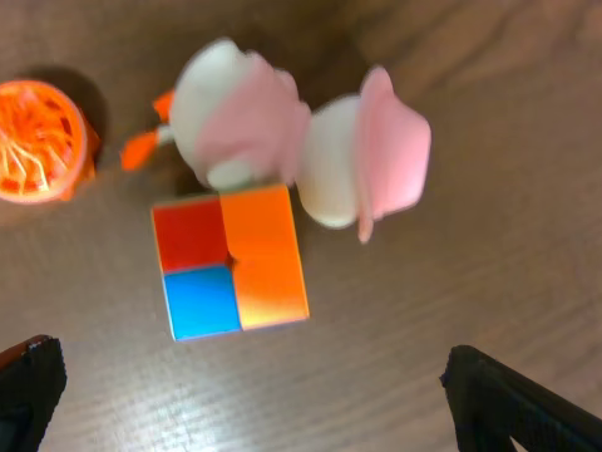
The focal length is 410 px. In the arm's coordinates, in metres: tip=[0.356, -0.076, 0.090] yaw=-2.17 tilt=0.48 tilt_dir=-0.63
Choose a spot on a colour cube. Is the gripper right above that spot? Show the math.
Colour cube: at (231, 264)
Spot straight below the gripper: (248, 330)
Offset right in the picture ≈ -0.006 m
Offset up in the picture ≈ 0.024 m
Picture right, in the arm's axes = (cos(yaw), sin(yaw)) = (cos(-2.17), sin(-2.17)) = (-0.564, -0.826)
Picture up, in the arm's axes = (-sin(yaw), cos(yaw)) = (0.826, -0.564)
Move = offset right · picture right + offset up · picture up = -0.006 · (-0.564, -0.826) + 0.024 · (0.826, -0.564) = (0.023, -0.009) m
Goal = tip + move = (0.356, -0.076) + (0.023, -0.009) = (0.379, -0.085) m
Distance to move = √(0.023² + (-0.009)²) = 0.025 m
Lined up (within 0.02 m)? 0.025 ≥ 0.02, so no
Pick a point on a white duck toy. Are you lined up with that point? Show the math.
White duck toy: at (350, 152)
Spot straight below the gripper: (248, 330)
Offset right in the picture ≈ 0.036 m
Offset up in the picture ≈ 0.064 m
Picture right, in the arm's axes = (cos(yaw), sin(yaw)) = (cos(-2.17), sin(-2.17)) = (-0.564, -0.826)
Picture up, in the arm's axes = (-sin(yaw), cos(yaw)) = (0.826, -0.564)
Move = offset right · picture right + offset up · picture up = 0.036 · (-0.564, -0.826) + 0.064 · (0.826, -0.564) = (0.033, -0.066) m
Goal = tip + move = (0.356, -0.076) + (0.033, -0.066) = (0.389, -0.142) m
Distance to move = √(0.033² + (-0.066)²) = 0.074 m
Lined up (within 0.02 m)? 0.074 ≥ 0.02, so no
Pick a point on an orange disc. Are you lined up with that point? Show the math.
Orange disc: at (30, 133)
Spot straight below the gripper: (248, 330)
Offset right in the picture ≈ -0.092 m
Offset up in the picture ≈ 0.076 m
Picture right, in the arm's axes = (cos(yaw), sin(yaw)) = (cos(-2.17), sin(-2.17)) = (-0.564, -0.826)
Picture up, in the arm's axes = (-sin(yaw), cos(yaw)) = (0.826, -0.564)
Move = offset right · picture right + offset up · picture up = -0.092 · (-0.564, -0.826) + 0.076 · (0.826, -0.564) = (0.115, 0.033) m
Goal = tip + move = (0.356, -0.076) + (0.115, 0.033) = (0.471, -0.043) m
Distance to move = √(0.115² + 0.033²) = 0.120 m
Lined up (within 0.02 m)? 0.120 ≥ 0.02, so no
